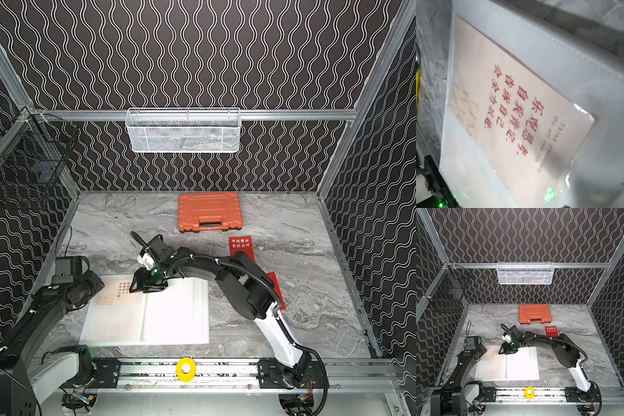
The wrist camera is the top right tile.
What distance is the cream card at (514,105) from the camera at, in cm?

12.2 centimetres

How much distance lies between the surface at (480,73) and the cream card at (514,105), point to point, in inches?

1.8 inches

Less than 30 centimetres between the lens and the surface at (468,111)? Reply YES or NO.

YES

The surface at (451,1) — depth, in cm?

18.2 centimetres

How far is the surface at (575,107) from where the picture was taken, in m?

0.088 metres

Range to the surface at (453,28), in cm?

17.3 centimetres

